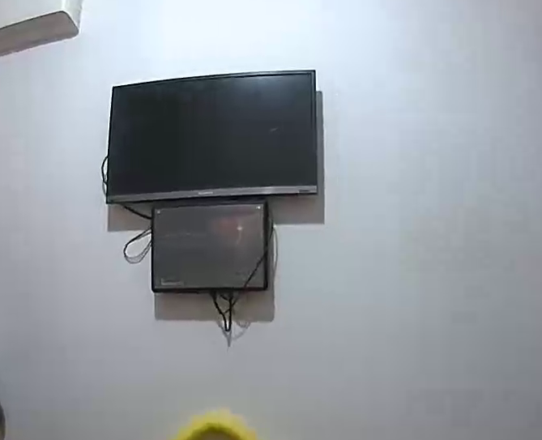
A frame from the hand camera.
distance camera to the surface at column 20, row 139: 1.81 metres
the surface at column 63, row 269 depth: 1.72 metres
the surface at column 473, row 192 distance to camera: 1.63 metres
